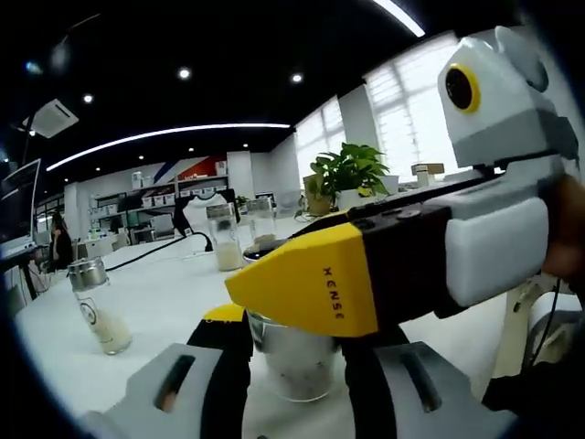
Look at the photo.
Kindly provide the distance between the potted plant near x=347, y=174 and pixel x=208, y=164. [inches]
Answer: Just about 197.9 inches.
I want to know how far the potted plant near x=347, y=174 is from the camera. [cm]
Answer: I'd say 83.6 centimeters.
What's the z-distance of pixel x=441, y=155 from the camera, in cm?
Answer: The camera is 165.2 centimeters from pixel x=441, y=155.
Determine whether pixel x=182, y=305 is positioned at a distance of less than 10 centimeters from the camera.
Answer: no
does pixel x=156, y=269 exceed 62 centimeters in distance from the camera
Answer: no
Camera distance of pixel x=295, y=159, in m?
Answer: Its depth is about 4.459 meters.
